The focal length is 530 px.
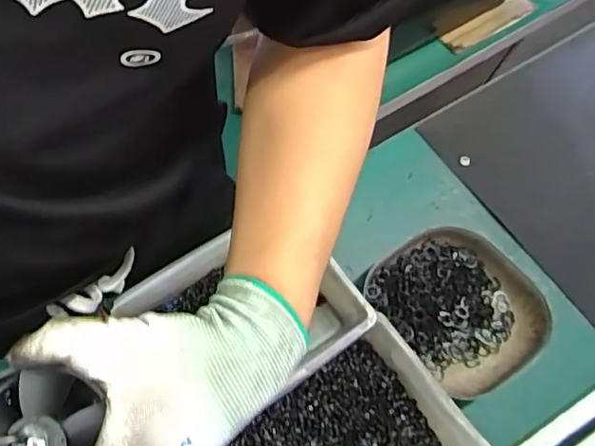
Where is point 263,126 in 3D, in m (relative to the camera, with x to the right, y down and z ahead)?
(-0.023, -0.059, 0.331)

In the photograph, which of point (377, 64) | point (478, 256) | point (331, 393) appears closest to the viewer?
point (377, 64)

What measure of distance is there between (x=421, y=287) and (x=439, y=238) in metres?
0.057

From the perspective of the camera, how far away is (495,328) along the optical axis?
0.521m

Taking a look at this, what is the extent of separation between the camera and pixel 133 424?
0.228 m

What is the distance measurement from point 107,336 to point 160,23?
14.5 centimetres

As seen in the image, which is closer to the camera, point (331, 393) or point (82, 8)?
point (82, 8)

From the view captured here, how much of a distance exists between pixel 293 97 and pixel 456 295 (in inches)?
11.26

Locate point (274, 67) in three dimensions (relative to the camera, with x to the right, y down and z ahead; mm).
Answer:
(-18, -99, 345)

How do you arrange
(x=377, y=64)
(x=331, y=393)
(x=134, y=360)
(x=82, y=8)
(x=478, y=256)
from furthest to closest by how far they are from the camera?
(x=478, y=256) > (x=331, y=393) > (x=377, y=64) > (x=134, y=360) > (x=82, y=8)

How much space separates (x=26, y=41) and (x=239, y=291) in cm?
15.5

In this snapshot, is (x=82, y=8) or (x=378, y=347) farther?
(x=378, y=347)

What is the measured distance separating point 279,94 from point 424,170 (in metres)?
0.306

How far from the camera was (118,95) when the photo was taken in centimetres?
25.0

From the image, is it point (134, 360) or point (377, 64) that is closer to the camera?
point (134, 360)

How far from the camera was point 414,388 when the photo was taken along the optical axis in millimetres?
469

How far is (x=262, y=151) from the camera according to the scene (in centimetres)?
32.1

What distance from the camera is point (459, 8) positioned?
67.3 cm

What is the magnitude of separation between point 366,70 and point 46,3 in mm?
201

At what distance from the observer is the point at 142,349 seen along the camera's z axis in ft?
0.805

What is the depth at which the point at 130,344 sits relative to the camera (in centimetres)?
24.5

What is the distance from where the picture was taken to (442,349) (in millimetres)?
510

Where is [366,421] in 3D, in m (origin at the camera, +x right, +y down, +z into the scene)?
(0.054, 0.169, 0.472)
